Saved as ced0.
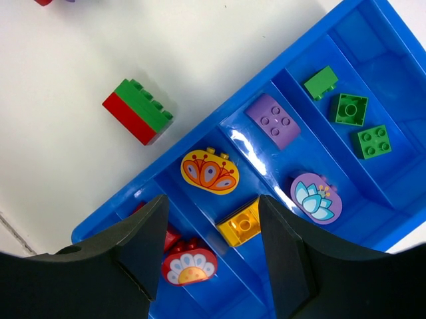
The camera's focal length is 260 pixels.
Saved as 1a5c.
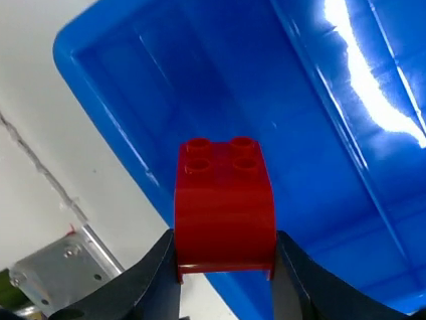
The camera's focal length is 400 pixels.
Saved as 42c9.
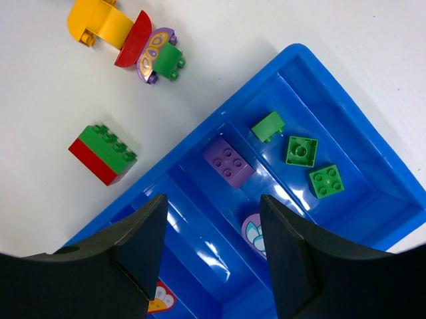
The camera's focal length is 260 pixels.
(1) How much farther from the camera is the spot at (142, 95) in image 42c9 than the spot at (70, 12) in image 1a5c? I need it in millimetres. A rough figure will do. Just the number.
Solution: 73
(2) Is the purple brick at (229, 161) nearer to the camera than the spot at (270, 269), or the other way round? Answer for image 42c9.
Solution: spot at (270, 269)
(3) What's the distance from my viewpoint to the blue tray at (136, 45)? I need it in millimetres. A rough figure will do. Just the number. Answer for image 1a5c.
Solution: 232
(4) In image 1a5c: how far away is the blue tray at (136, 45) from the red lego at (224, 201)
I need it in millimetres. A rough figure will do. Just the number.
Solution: 140
